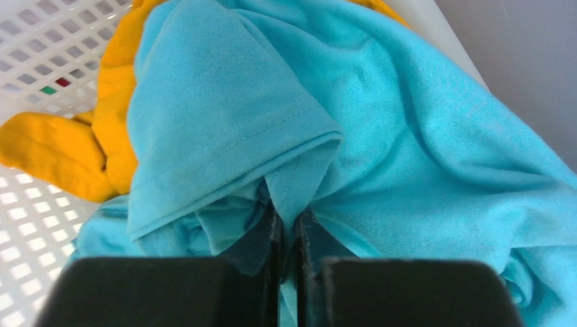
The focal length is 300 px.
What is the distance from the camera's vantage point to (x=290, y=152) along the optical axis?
11.3 centimetres

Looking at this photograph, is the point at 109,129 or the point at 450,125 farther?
the point at 109,129

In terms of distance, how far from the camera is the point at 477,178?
0.140 meters

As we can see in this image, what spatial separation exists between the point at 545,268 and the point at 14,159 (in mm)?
285

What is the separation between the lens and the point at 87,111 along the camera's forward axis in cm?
19.3

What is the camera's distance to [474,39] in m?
0.150

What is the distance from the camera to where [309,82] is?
0.146m

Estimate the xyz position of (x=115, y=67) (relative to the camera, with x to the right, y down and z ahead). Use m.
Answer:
(-0.104, -0.059, 0.173)

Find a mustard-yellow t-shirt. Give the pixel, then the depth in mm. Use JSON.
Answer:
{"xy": [61, 160], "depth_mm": 177}

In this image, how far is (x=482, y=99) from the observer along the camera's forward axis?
0.439 feet

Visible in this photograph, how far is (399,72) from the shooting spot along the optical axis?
143 mm

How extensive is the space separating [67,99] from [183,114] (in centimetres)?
11.8

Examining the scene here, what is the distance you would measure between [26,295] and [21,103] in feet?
0.346

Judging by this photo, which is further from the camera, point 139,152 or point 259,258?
point 139,152

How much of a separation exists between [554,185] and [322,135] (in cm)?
11.1

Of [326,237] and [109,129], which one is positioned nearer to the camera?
[326,237]

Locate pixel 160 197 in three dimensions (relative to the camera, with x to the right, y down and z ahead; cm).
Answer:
(-5.4, 1.3, 12.2)

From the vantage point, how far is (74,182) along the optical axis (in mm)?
178

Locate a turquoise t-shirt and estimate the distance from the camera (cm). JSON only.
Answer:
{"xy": [415, 136], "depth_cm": 14.8}
